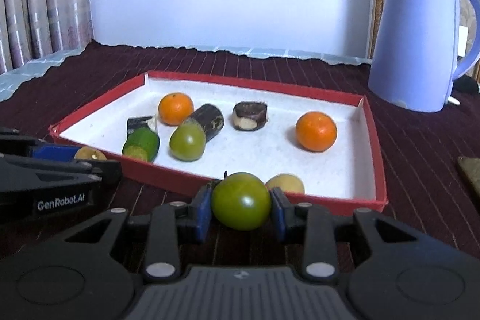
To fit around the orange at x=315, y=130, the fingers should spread 4.2 centimetres.
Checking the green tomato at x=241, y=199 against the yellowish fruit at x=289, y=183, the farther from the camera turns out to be the yellowish fruit.
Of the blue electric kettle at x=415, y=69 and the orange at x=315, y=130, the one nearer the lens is the orange.
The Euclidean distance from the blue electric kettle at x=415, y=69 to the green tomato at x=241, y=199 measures 37.3 centimetres.
